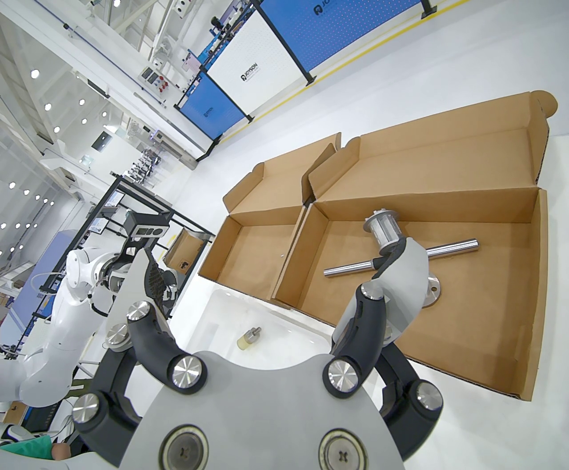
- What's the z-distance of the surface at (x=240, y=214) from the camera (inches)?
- ~25.2 in.
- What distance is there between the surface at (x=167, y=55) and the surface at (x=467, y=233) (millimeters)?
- ~5781 mm.
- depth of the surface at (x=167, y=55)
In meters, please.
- ~4.101 m.
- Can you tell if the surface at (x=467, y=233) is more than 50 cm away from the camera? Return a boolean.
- False
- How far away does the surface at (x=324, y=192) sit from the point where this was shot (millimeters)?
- ~462 mm.
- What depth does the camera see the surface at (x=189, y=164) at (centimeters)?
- ~406.9 cm.
